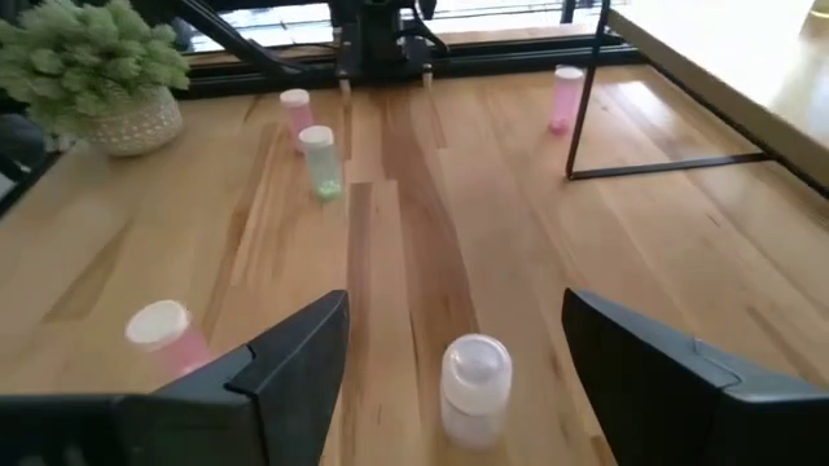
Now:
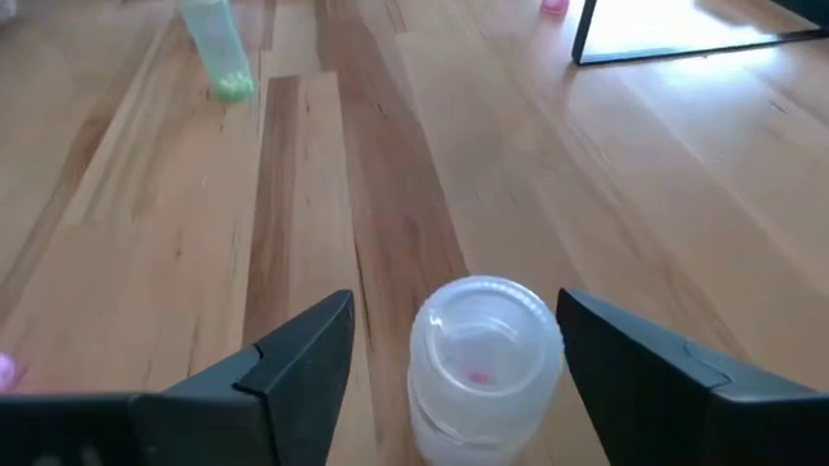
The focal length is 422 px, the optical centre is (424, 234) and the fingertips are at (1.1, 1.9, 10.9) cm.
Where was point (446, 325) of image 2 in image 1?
[459, 357]
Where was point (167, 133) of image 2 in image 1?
[286, 223]
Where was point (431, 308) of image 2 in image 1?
[452, 348]
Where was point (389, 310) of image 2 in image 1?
[430, 356]
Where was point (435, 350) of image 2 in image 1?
[454, 367]
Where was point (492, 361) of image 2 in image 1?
[480, 375]
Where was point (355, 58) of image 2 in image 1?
[409, 169]
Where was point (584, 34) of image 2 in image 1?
[574, 152]
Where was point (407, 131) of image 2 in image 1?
[444, 229]
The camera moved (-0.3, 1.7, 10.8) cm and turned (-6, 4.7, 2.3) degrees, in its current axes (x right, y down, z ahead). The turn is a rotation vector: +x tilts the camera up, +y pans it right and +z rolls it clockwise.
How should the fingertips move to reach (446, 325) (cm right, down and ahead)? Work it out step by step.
Match in image 1: (459, 357)
Lens distortion: small
Without the rotation = (459, 357) rotated by (6, -4.7, -2.3) degrees = (428, 309)
Parallax in x = 428 − 446 = -18 px
Pixels from centre = 428 − 424 = 4 px
Depth = (focal length × move right − pixels from centre × move ahead) / parallax = (422 × (-0.3) − 4 × 10.8) / (-18) = (-126.6 − 43.2) / (-18) = -169.8 / (-18) = 9.4 cm
Right of the camera = (x − centre x) × depth / focal length = (446 − 424) × 9.4 / 422 = 0.5 cm
Down from the camera = (y − centre y) × depth / focal length = (325 − 234) × 9.4 / 422 = 2.0 cm
From the fingertips = (right, down, depth) − fingertips = (0.5, 2.0, 9.4) − (1.1, 1.9, 10.9) = (-0.6, 0.1, -1.5) cm
Between the fingers? yes
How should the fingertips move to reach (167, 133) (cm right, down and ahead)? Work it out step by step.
Match in image 1: (286, 223)
Lens distortion: small
Without the rotation = (286, 223) rotated by (6, -4.7, -2.3) degrees = (244, 184)
Parallax in x = 244 − 167 = 77 px
Pixels from centre = 244 − 424 = -180 px
Depth = (focal length × move right − pixels from centre × move ahead) / parallax = (422 × (-0.3) − (-180) × 10.8) / 77 = (-126.6 − (-1944)) / 77 = 1817.4 / 77 = 23.6 cm
Right of the camera ≈ -14.6 cm
Down from the camera ≈ -5.7 cm
From the fingertips = (right, down, depth) − fingertips = (-14.6, -5.7, 23.6) − (1.1, 1.9, 10.9) = (-15.7, -7.6, 12.7) cm
Between the fingers? no
